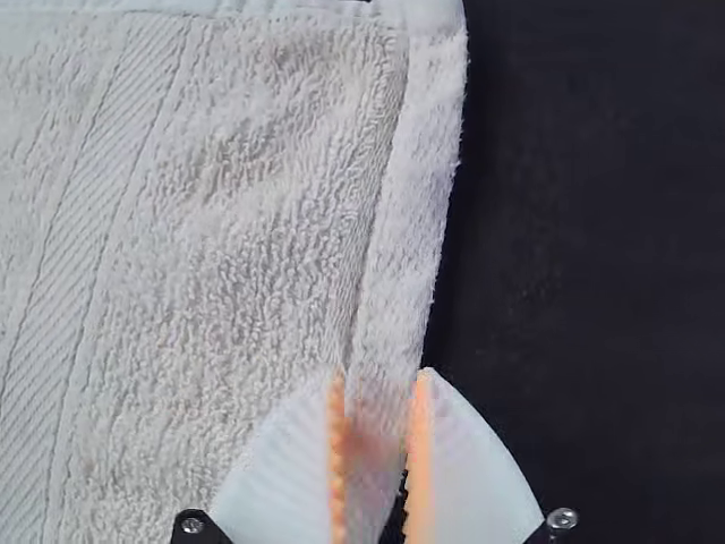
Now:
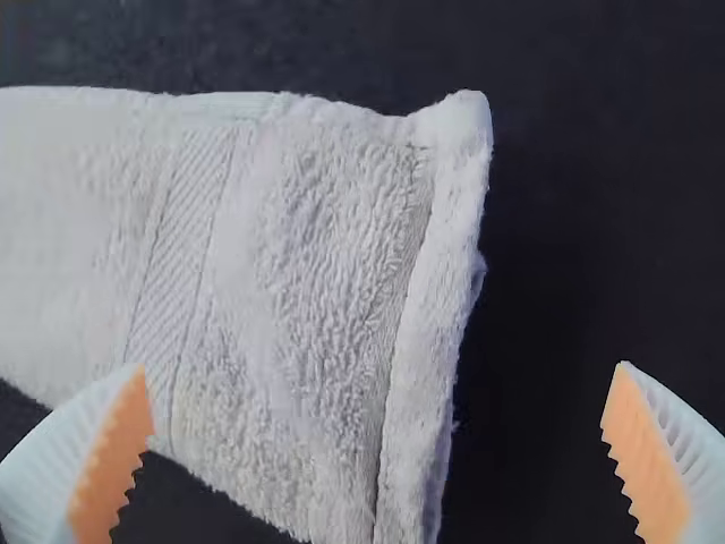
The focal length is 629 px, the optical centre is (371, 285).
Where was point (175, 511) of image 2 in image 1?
out of view
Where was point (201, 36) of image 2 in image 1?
out of view
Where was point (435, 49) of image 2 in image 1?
out of view
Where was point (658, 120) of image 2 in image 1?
out of view
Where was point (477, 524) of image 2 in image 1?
out of view
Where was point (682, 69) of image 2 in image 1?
out of view
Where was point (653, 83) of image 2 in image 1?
out of view
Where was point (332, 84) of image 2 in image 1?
out of view
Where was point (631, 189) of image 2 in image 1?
out of view
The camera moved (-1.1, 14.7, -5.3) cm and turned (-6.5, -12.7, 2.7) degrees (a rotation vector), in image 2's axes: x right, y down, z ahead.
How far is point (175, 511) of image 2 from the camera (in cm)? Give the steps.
Same point in image 1: out of view, so can't triangulate
Estimated depth ≈ 17.4 cm
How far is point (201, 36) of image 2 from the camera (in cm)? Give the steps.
Same point in image 1: out of view, so can't triangulate
Estimated depth ≈ 19.5 cm
